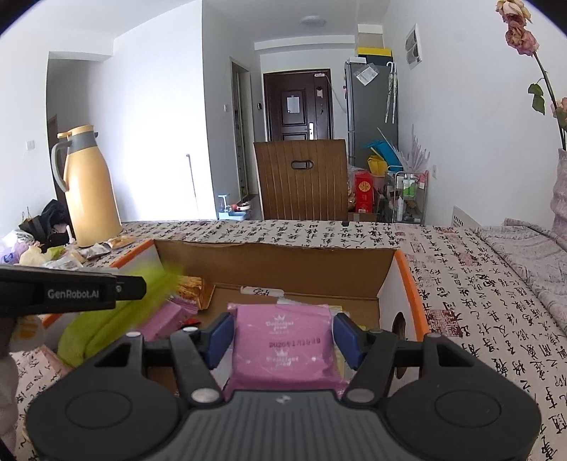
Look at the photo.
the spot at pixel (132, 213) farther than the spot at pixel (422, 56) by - 6 ft
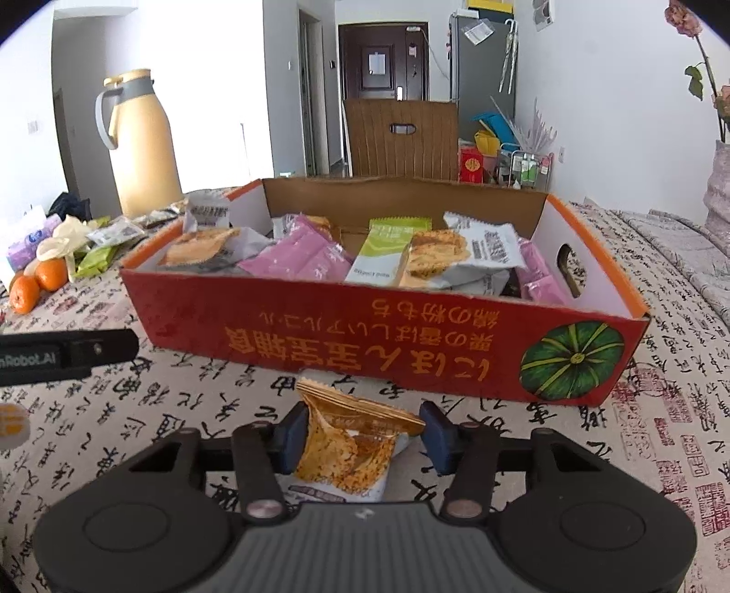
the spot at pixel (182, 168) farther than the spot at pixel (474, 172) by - 3 ft
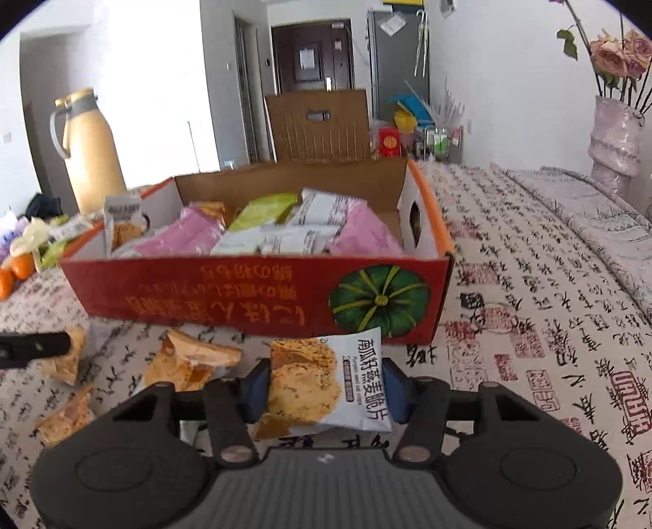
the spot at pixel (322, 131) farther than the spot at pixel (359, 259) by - 3 ft
